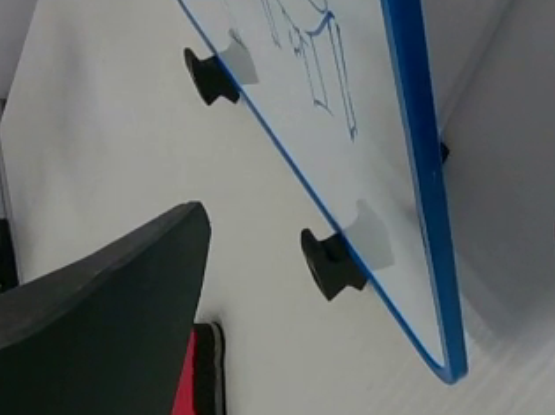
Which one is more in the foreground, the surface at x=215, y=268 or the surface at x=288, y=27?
the surface at x=288, y=27
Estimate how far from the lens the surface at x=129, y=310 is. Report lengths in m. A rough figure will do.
0.11 m
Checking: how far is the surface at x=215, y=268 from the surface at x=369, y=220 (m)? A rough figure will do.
0.21 m
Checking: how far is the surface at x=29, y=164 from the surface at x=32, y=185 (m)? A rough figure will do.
0.03 m
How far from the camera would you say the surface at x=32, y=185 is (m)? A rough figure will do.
0.74 m
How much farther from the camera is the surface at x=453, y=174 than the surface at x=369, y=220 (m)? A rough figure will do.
0.05 m
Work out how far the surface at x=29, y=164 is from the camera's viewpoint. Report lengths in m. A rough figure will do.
0.76 m
